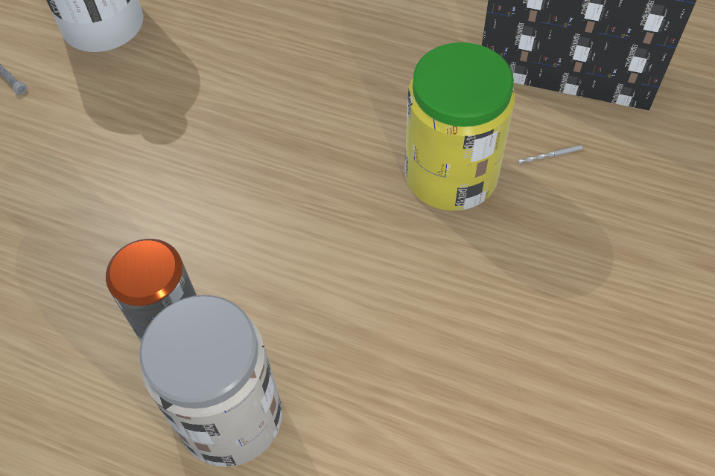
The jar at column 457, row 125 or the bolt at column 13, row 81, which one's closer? The jar
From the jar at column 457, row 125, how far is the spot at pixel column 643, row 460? Roughly 29cm
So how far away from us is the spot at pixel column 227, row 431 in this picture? Roughly 55cm
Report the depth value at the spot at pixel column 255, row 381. Roughly 53cm
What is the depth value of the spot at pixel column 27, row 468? Roughly 63cm
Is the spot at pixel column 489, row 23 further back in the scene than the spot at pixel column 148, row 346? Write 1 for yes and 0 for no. 1
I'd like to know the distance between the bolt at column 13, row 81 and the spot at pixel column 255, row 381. Roughly 48cm
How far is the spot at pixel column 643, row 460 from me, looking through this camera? Roughly 62cm
